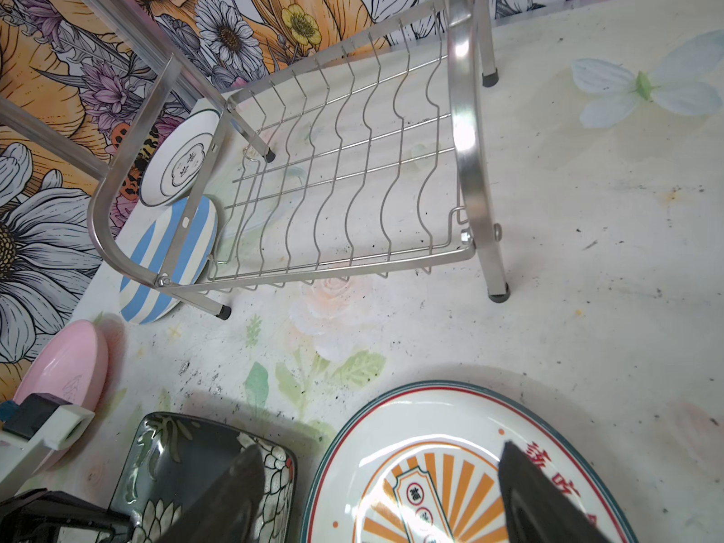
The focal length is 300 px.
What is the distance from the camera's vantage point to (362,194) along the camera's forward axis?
0.346 m

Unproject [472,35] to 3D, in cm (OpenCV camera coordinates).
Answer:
(5.0, -9.9, 13.7)

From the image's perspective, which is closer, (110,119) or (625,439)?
(625,439)

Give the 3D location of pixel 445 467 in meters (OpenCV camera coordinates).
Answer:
(0.059, 0.129, 0.206)

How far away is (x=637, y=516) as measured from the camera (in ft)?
0.501

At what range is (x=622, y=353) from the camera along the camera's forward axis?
0.601 feet

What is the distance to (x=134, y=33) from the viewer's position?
2.021 feet

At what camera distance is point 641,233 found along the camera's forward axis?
204mm

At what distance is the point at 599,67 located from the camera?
27.1 centimetres

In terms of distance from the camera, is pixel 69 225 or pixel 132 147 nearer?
pixel 132 147

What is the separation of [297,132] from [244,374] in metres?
0.321

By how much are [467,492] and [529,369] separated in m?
0.088

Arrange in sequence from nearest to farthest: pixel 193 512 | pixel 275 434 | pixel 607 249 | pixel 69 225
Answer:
1. pixel 193 512
2. pixel 607 249
3. pixel 275 434
4. pixel 69 225

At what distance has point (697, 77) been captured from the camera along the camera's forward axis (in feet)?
0.746

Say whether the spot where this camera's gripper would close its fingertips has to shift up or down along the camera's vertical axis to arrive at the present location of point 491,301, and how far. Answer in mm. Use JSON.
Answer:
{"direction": "up", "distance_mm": 32}

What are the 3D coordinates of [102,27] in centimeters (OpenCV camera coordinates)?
(-46.1, -40.8, 59.4)

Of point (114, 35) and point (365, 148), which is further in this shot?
point (114, 35)

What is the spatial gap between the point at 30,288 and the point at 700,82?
905 mm

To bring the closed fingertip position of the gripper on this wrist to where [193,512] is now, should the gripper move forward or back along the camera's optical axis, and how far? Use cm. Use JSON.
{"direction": "back", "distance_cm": 2.4}

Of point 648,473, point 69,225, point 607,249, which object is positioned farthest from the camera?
point 69,225

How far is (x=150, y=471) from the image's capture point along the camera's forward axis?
0.994 ft

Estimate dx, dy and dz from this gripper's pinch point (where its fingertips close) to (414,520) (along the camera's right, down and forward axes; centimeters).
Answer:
(3.1, 10.8, 11.1)

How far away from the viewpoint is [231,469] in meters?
0.082

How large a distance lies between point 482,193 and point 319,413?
0.217 metres

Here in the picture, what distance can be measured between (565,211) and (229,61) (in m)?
0.668

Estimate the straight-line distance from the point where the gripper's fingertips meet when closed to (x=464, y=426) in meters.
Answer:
0.137

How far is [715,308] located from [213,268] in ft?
1.606
